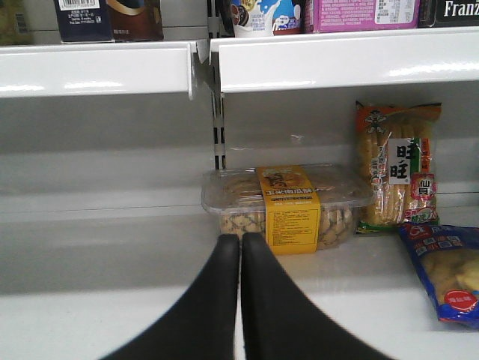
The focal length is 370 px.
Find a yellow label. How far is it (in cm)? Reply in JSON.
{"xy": [292, 200], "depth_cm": 49.2}
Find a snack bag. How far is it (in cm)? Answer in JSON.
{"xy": [393, 135], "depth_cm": 56.9}
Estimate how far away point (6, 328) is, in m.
0.421
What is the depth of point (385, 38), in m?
0.212
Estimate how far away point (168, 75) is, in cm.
23.8
